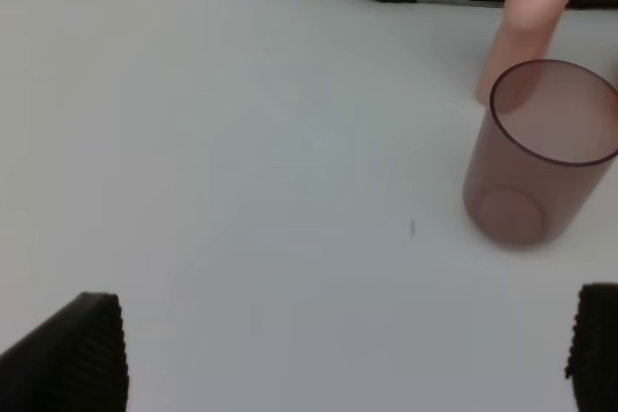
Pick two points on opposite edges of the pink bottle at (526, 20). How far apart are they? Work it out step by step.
Physical size ≈ 3.4 cm
Endpoints: (503, 10), (554, 32)
Size in pixels = √((554 − 503)² + (32 − 10)²) = 56 px
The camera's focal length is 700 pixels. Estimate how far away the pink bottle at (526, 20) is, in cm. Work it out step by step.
Depth = focal length × physical size / size in pixels = 700 × 3.4 / 56 = 42.5 cm
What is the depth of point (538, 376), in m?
0.369
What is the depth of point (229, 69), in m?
0.481
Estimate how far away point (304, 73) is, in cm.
48.3
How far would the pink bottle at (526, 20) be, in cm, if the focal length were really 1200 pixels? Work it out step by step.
Depth = focal length × physical size / size in pixels = 1200 × 3.4 / 56 = 72.9 cm
